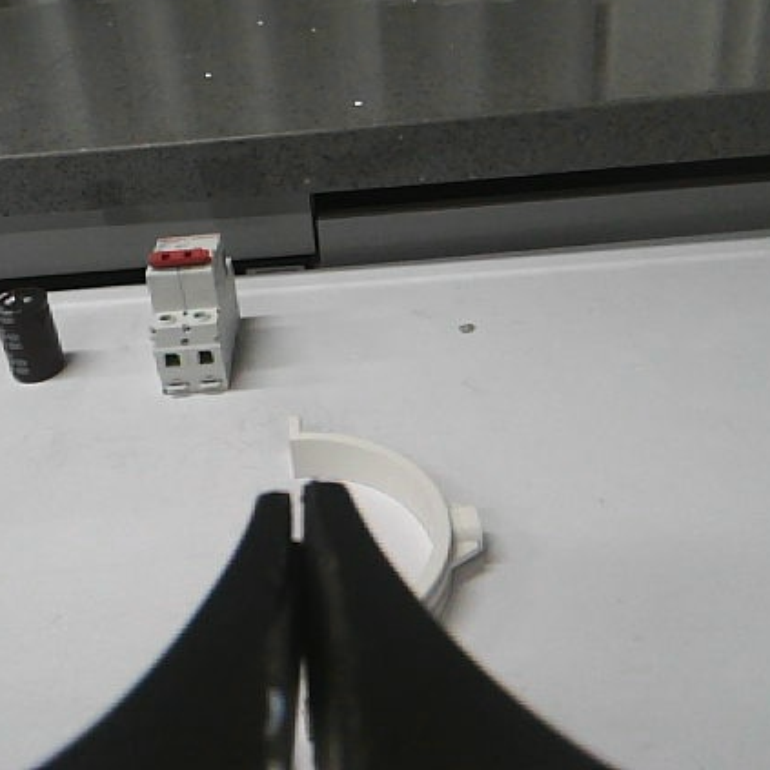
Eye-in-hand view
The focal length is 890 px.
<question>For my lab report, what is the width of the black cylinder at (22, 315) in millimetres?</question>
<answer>29</answer>
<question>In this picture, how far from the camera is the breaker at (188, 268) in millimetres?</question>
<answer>457</answer>
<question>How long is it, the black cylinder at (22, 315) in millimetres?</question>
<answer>52</answer>
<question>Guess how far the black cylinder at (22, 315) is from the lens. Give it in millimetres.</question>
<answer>485</answer>
